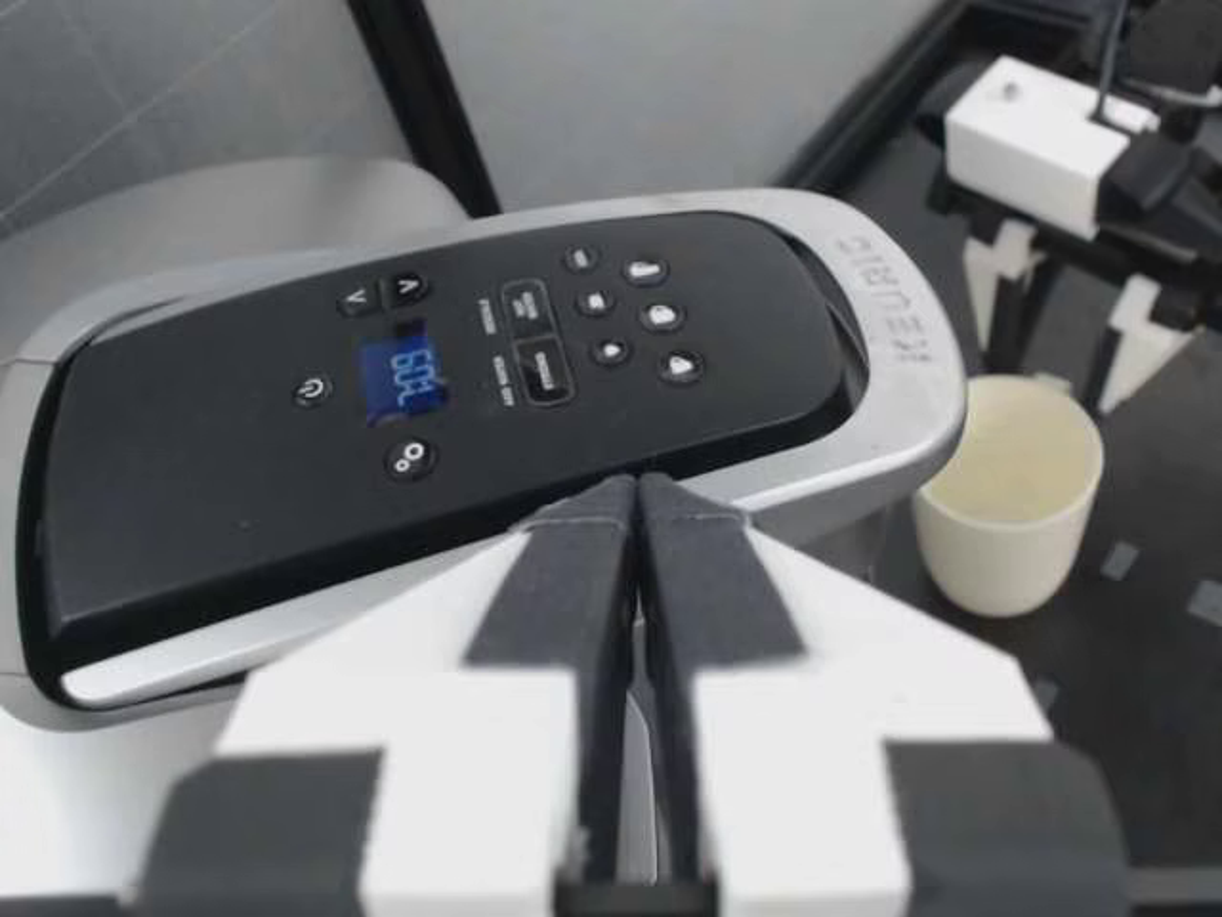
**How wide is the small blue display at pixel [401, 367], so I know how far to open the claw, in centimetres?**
Around 1.6 cm, I'd say.

